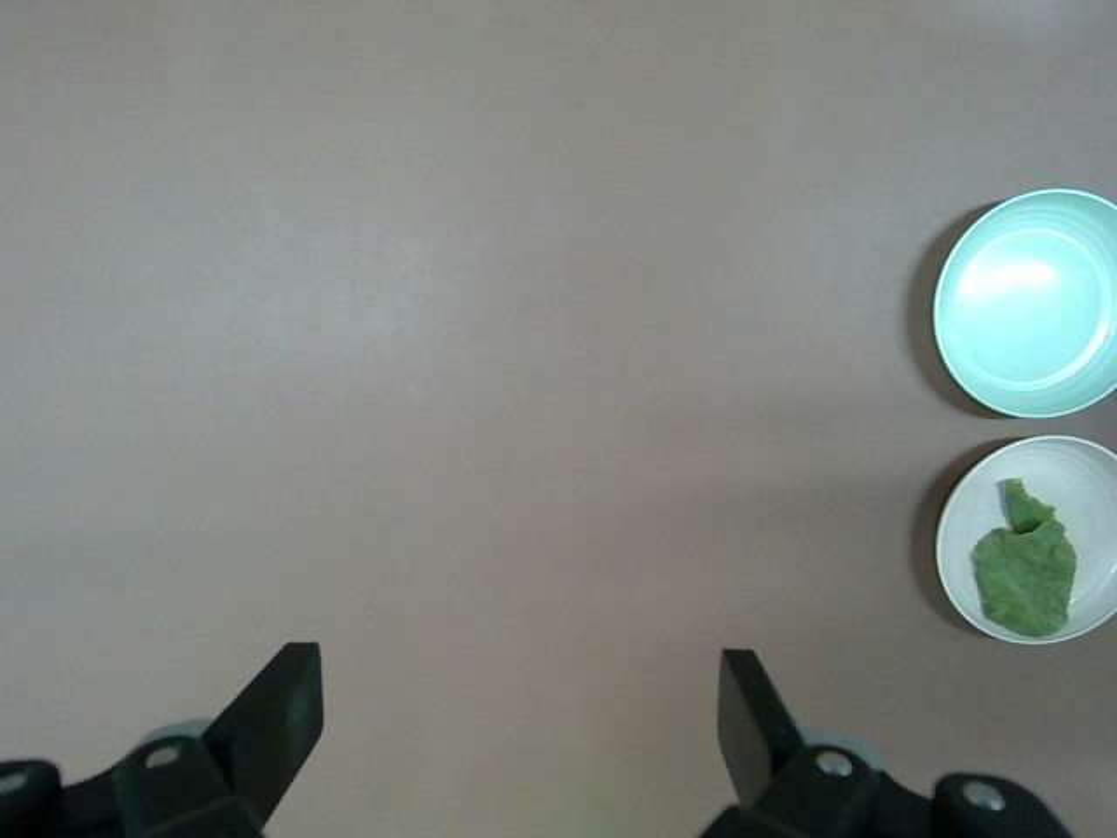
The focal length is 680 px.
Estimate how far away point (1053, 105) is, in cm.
59.5
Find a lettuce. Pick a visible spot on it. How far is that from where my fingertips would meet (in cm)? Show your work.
Where the fingertips would meet: at (521, 682), depth ~ 16.4 cm
Lettuce: at (1023, 559), depth ~ 62.6 cm
Ahead = object depth - fingertip depth = 62.6 - 16.4 = 46.2 cm
Right of the fingertips ~ 44.0 cm
Down from the fingertips ~ 6.2 cm
Total distance = sqrt(ahead**2 + right**2 + down**2) = sqrt(46.2**2 + 44.0**2 + 6.2**2) = 64.1 cm
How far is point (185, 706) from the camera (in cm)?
66.2
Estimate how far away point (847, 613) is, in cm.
65.1
